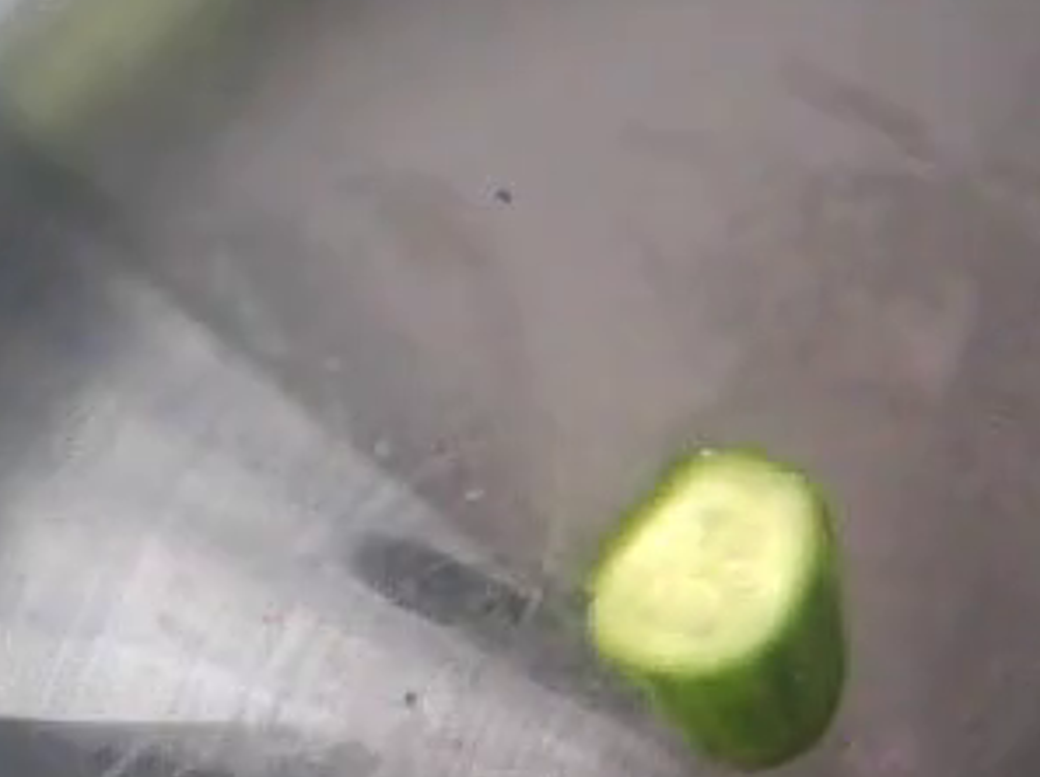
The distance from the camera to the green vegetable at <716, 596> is 6.2 inches.
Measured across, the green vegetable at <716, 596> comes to 1.1 inches.
